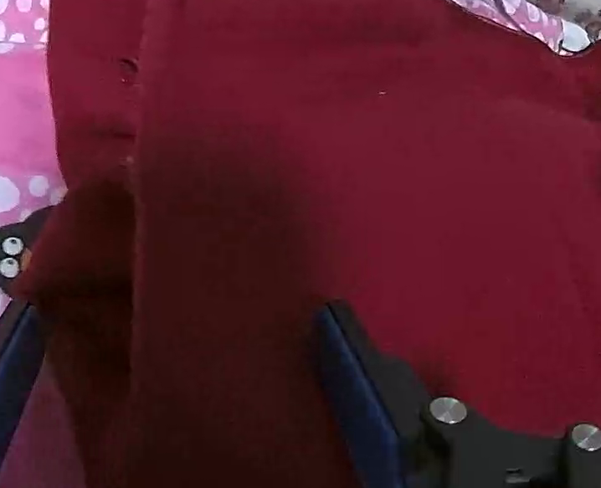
Is pixel (142, 276) at a shallower depth than pixel (582, 50)? Answer yes or no. -> yes
Find the depth of pixel (98, 372). Tell me briefly. -> Somewhere near 0.119 metres.
Give the range difference of pixel (220, 219) relative to pixel (431, 437). Tell me briefly. -> 0.046 metres behind.
